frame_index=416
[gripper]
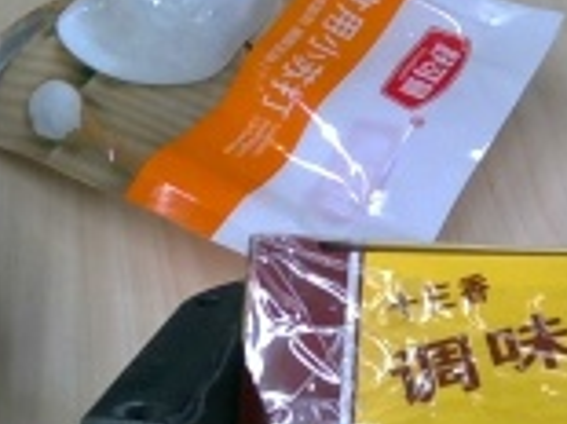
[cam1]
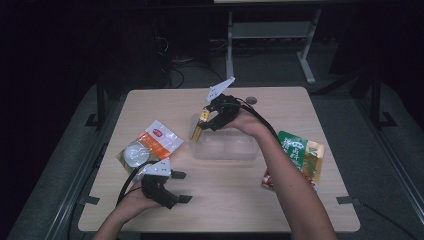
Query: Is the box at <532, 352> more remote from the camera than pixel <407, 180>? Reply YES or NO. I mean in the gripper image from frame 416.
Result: NO
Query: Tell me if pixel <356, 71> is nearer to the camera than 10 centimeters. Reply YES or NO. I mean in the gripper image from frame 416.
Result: NO
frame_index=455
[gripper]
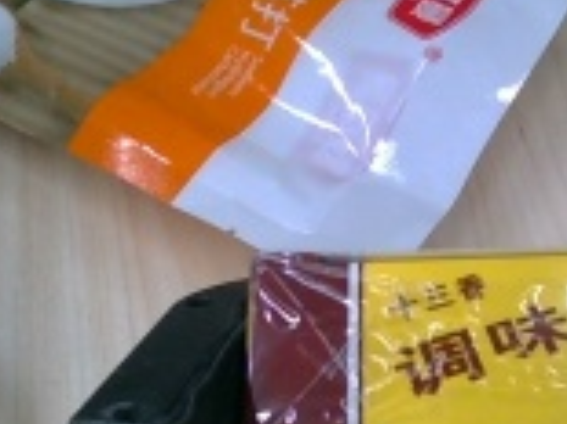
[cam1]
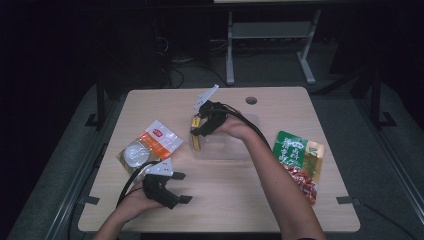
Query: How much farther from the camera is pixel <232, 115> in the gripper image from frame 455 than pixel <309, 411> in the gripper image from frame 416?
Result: 15.1 centimeters
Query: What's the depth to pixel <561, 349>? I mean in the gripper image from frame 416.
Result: 7.3 centimeters
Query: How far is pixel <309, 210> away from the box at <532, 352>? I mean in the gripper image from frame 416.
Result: 19.7 centimeters
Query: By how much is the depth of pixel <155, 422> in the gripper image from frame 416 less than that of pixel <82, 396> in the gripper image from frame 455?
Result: 15.1 centimeters
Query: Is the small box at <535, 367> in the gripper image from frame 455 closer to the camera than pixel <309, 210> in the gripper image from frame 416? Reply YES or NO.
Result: YES
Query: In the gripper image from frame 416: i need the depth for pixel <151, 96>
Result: 30.6 centimeters
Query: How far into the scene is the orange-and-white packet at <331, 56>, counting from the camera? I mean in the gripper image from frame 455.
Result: 23.0 centimeters
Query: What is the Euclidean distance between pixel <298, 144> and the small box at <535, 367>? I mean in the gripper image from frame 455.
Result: 15.2 centimeters
